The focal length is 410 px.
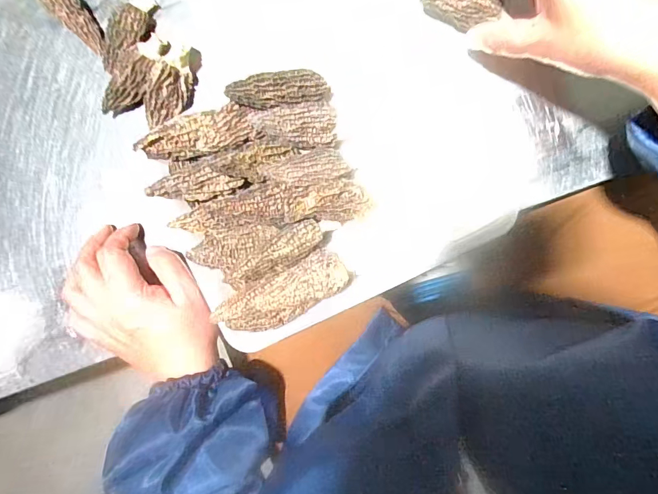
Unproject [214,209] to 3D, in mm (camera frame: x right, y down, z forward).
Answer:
(-86, -29, 315)

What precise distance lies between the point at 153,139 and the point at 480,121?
1.016ft

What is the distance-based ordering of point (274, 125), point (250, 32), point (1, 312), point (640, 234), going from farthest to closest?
point (1, 312), point (250, 32), point (640, 234), point (274, 125)

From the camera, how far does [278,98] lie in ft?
1.03

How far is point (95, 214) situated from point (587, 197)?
1.500ft

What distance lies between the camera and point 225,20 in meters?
0.38

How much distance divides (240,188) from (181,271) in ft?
0.29

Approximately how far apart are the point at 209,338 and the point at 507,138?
341 mm

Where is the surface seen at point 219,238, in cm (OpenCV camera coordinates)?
(-8.6, -0.8, 33.1)

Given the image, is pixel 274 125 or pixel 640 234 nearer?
pixel 274 125

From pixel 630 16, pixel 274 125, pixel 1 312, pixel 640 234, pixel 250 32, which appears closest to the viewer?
pixel 630 16

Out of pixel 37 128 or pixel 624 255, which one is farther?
pixel 37 128

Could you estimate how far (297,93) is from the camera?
0.31m

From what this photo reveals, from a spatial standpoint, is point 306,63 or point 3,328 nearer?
point 306,63

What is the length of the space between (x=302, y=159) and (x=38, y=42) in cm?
29.8

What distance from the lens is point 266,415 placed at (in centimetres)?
37.3

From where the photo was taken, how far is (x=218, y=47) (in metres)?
0.38

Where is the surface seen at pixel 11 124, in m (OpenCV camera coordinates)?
(-0.301, -0.118, 0.404)

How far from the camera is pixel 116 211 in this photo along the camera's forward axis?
40.5cm

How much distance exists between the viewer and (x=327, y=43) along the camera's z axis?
0.41m

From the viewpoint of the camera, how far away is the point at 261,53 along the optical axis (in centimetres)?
39.7

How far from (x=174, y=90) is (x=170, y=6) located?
8.6 centimetres

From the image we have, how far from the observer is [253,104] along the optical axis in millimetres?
311
